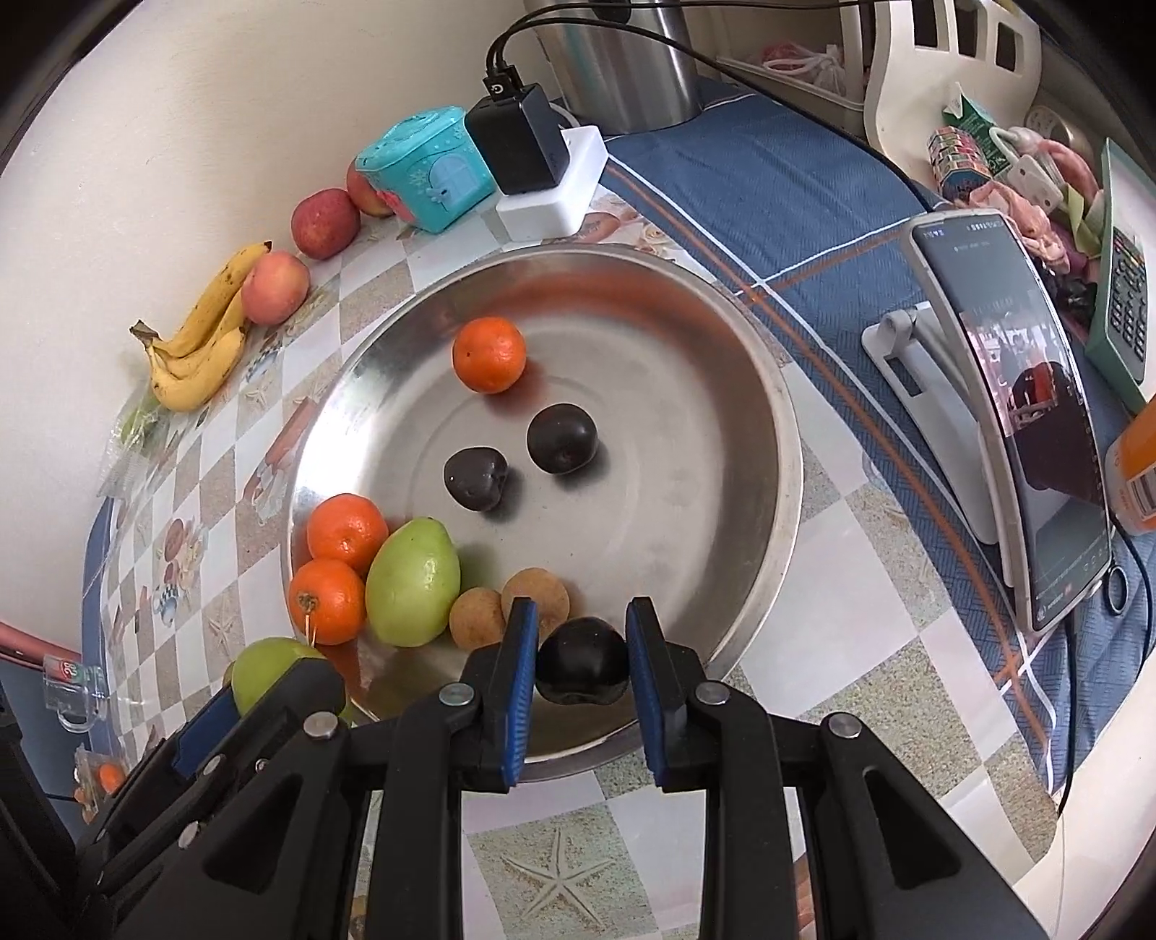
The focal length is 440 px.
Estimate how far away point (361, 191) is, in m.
0.303
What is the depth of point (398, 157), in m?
0.220
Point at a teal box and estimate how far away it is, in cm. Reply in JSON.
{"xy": [427, 168], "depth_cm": 23.8}
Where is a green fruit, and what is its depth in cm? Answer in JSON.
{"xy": [415, 575], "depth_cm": 15.6}
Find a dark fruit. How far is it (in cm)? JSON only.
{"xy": [563, 435], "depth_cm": 16.7}
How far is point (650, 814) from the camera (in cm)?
13.0
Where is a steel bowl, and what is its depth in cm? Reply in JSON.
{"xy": [684, 510], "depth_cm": 16.5}
